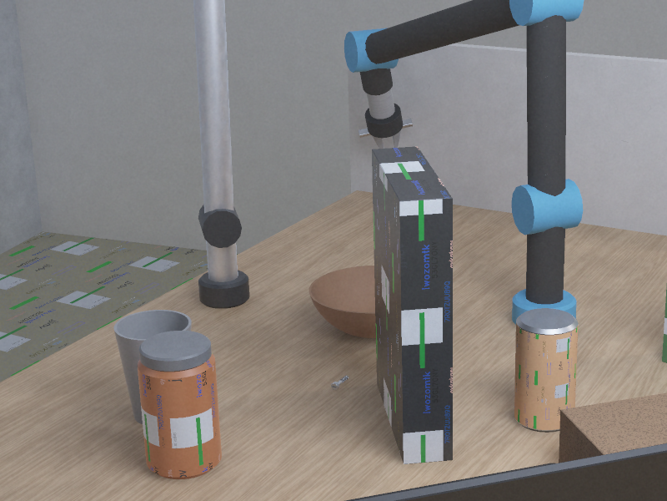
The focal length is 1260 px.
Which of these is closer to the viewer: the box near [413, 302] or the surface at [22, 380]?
The box near [413, 302]
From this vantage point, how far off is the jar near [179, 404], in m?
1.27 metres
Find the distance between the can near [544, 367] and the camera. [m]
1.34 metres
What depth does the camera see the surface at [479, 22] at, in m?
1.63 metres
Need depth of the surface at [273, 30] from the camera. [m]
4.13 metres
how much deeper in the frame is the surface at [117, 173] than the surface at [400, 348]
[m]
3.27 metres
